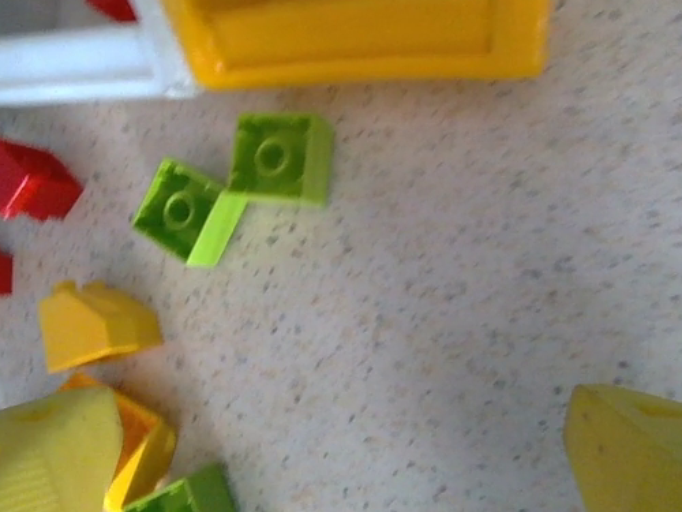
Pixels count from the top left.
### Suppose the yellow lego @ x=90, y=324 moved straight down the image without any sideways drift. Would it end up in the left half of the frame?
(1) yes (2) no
(1) yes

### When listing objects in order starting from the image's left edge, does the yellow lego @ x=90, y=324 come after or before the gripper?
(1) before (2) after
(1) before

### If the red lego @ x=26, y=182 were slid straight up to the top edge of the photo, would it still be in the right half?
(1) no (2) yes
(1) no

